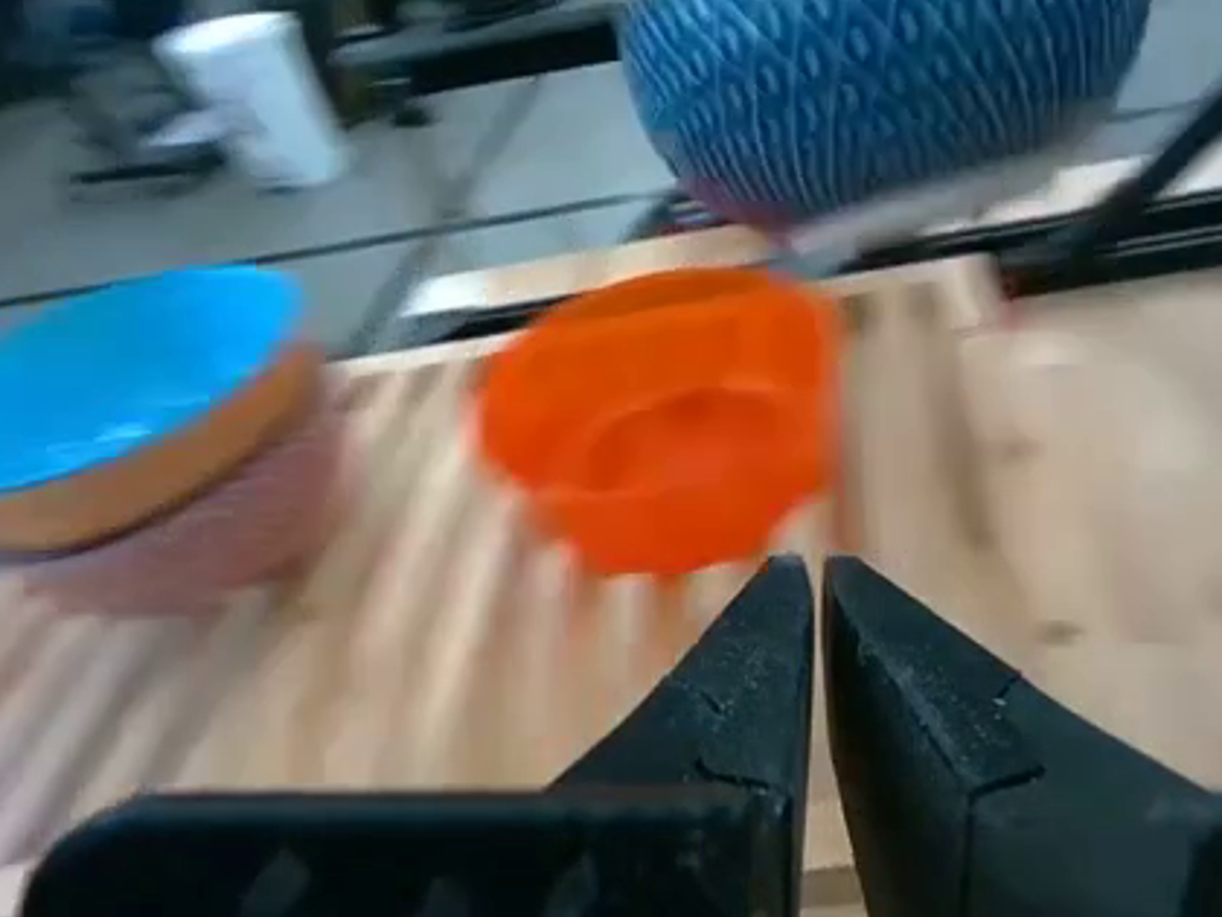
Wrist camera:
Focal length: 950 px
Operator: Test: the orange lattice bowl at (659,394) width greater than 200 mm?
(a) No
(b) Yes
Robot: a
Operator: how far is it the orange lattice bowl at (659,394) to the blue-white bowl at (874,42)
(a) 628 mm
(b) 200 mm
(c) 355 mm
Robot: b
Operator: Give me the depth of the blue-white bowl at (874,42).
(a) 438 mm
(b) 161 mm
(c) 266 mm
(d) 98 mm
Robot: b
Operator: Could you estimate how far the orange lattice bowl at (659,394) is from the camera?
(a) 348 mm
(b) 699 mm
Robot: a
